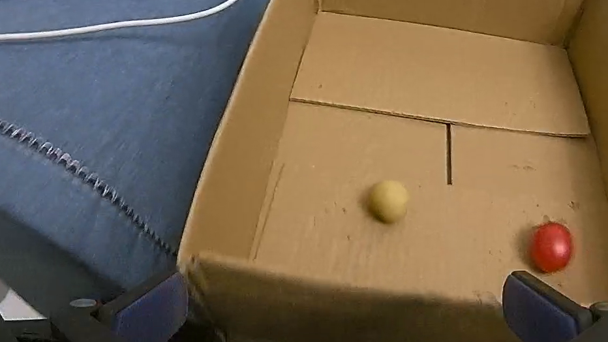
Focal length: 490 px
Width of the yellowish fruit @ [388, 196] please. Give it in cm. -> 2.7
What's the distance to the cardboard box @ [490, 79] from the camera position, in cm? -> 43.3
Let me know the depth of the yellowish fruit @ [388, 196]. Give it in cm. -> 32.6
How far is the red tomato @ [551, 241] from where the picture was taken, in cm? -> 29.9
